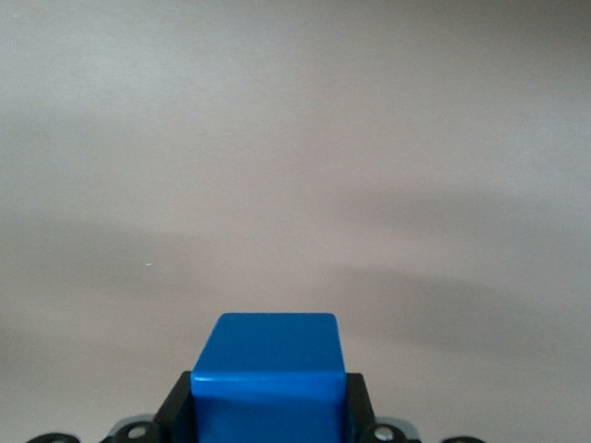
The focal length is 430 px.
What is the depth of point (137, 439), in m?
0.112
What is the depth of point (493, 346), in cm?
37.6
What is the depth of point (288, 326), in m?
0.165
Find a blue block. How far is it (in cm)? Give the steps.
Pixel: (268, 405)
Edges: (194, 408), (344, 408)
Apparent size = 344 - 194 = 150 px
Physical size ~ 4.7 cm
Depth = focal length * physical size / apparent size = 430 * 4.7 / 150 = 13.5 cm
